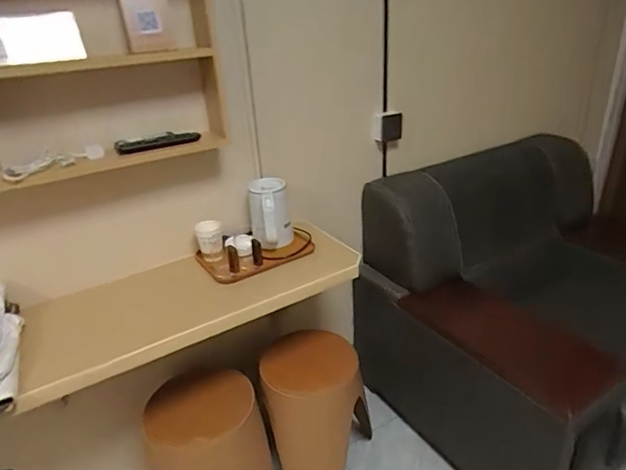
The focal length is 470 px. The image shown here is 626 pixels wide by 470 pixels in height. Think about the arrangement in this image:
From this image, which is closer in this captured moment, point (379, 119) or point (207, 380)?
point (207, 380)

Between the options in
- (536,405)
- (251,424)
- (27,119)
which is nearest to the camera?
(27,119)

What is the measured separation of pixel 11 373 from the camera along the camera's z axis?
0.919m

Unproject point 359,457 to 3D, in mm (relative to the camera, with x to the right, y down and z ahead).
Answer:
(154, 740, 1562)

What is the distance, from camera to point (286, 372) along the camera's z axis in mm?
1332

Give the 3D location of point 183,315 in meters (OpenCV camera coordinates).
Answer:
(-0.340, 0.211, 1.233)

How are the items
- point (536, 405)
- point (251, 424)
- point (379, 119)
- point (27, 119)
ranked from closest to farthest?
point (27, 119) < point (536, 405) < point (251, 424) < point (379, 119)

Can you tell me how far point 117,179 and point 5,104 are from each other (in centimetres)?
29.8

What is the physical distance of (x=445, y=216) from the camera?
1457 millimetres

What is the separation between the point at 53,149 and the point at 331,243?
735 mm

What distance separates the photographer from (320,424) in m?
1.295

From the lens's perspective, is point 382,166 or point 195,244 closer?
point 195,244

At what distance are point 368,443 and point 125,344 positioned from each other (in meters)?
0.888

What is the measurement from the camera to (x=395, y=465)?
1.519 meters

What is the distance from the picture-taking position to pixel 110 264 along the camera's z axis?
1.240 m

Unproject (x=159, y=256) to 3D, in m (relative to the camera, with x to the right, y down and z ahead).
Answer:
(-0.415, 0.058, 1.267)

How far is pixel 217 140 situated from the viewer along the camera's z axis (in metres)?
1.178

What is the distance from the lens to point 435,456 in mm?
1536

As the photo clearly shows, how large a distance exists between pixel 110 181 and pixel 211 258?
0.330m

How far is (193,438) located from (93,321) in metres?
0.407

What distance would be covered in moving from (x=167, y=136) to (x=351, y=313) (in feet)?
2.880

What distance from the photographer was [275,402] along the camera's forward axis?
4.367 ft

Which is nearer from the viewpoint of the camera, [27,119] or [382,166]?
[27,119]
